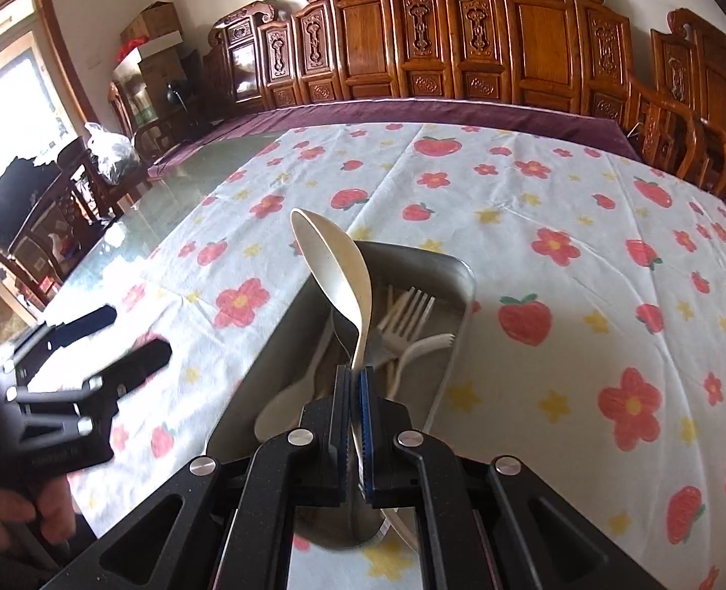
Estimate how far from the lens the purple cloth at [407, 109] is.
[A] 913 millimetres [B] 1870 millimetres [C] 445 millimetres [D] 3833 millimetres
A
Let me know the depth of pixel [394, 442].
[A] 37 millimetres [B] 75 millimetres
B
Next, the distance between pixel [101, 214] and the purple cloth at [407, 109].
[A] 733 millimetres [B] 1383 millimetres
B
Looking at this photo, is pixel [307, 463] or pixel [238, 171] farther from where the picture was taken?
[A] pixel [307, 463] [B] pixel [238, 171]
B
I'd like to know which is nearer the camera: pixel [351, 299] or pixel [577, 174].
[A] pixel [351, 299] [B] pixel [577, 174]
A
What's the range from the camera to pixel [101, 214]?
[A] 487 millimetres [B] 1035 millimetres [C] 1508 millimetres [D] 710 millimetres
B
